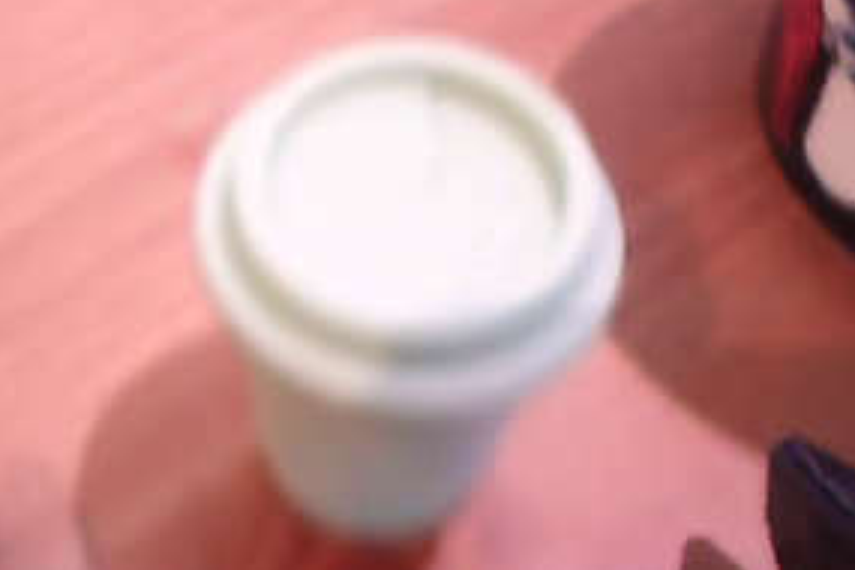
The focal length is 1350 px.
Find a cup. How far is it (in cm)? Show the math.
Pixel: (406, 211)
Edges: (239, 340), (617, 210)
Apparent span = sqrt((617 - 239)^2 + (340 - 210)^2) = 400 px
Physical span: about 3.4 cm
Distance = focal length * physical span / apparent span = 1350 * 3.4 / 400 = 11.5 cm
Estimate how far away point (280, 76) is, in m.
0.18
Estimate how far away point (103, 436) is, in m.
0.14
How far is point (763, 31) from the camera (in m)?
0.19
